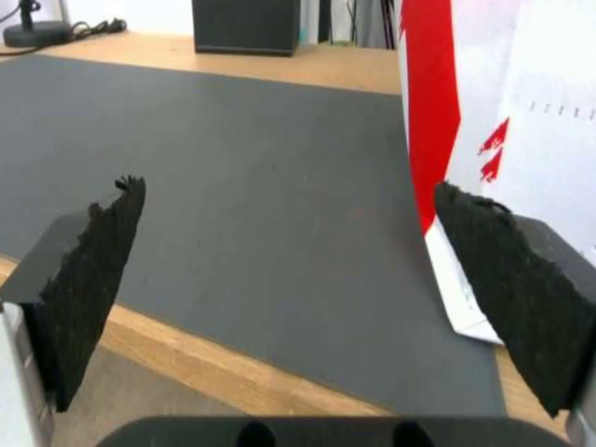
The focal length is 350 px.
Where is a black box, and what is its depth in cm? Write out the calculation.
Pixel: (239, 17)
Edge pixels: (193, 19), (299, 19)
Span in the image = 299 − 193 = 106 px
True span ≈ 20.9 cm
Distance from the camera = focal length × true span / span in the image = 350 × 20.9 / 106 = 69.0 cm
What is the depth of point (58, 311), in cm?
8.0
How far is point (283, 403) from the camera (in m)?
0.191
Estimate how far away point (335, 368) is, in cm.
20.1
